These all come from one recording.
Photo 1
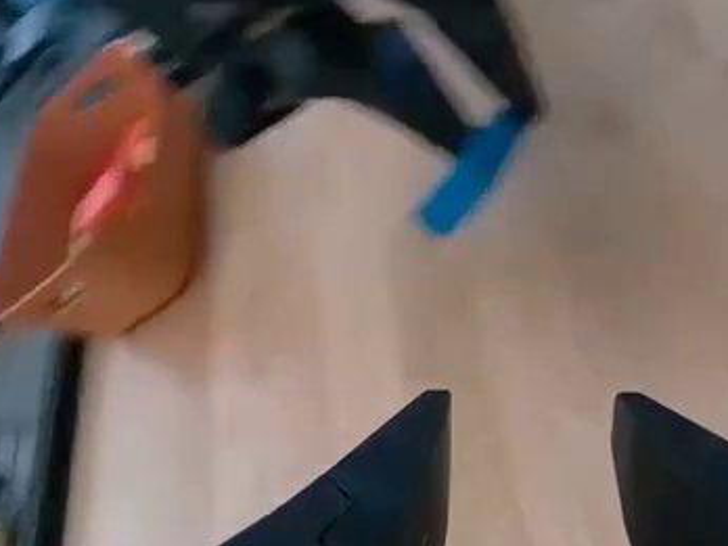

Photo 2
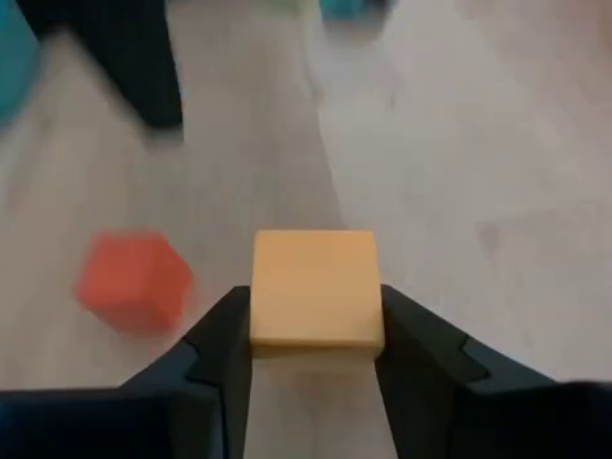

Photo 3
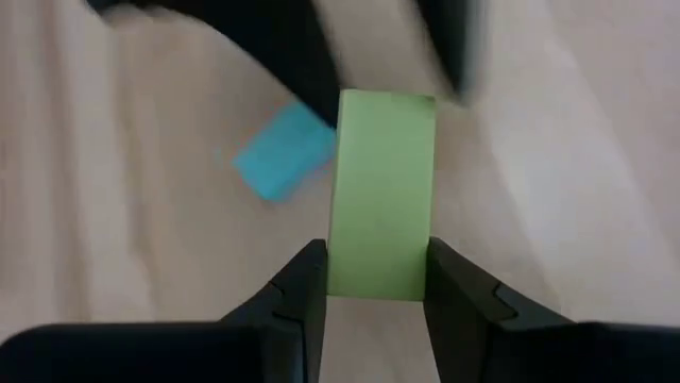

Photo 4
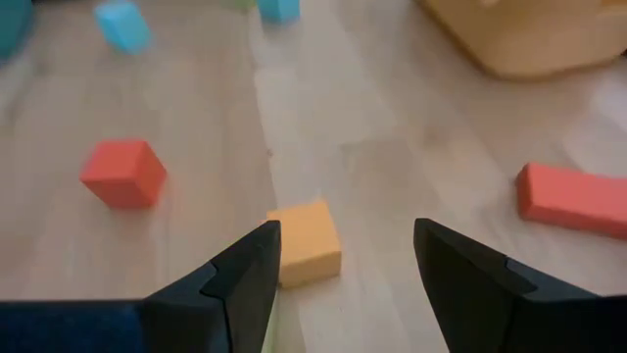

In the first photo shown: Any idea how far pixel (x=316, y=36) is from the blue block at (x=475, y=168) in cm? Measured point to point, pixel (x=316, y=36) and the blue block at (x=475, y=168) are 7.9 cm apart.
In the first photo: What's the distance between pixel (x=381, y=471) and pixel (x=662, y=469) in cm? Straight-line distance, pixel (x=381, y=471) to pixel (x=662, y=469): 3.7 cm.
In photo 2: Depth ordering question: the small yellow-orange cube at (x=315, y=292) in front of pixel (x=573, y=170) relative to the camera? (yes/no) Yes.
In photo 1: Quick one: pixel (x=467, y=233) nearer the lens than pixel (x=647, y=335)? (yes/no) No.
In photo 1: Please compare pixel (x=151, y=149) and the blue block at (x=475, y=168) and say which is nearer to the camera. Measured from the camera, the closer of pixel (x=151, y=149) and the blue block at (x=475, y=168) is the blue block at (x=475, y=168).
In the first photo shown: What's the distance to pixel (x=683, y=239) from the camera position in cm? Pixel (x=683, y=239) sits 24.8 cm from the camera.
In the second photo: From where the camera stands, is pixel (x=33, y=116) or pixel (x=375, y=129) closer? Pixel (x=33, y=116) and pixel (x=375, y=129) differ in depth, and the closer of them is pixel (x=375, y=129).
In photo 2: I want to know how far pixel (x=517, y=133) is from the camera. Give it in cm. Pixel (x=517, y=133) is at a depth of 18.4 cm.
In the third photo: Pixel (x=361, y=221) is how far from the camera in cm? Seen from the camera, pixel (x=361, y=221) lies at a depth of 10.2 cm.
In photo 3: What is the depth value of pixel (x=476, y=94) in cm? From where the picture was taken, pixel (x=476, y=94) is about 16.0 cm away.
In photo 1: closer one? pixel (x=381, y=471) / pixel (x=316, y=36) Depth-wise, of pixel (x=381, y=471) and pixel (x=316, y=36), the nearer is pixel (x=381, y=471).
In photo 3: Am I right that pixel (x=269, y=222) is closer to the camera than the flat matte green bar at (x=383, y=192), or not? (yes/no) No.
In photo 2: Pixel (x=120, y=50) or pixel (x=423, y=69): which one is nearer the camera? Of pixel (x=120, y=50) and pixel (x=423, y=69), the camera is closer to pixel (x=120, y=50).
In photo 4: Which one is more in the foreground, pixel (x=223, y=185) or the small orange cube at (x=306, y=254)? When pixel (x=223, y=185) and the small orange cube at (x=306, y=254) are compared by distance to the camera, the closer is the small orange cube at (x=306, y=254).
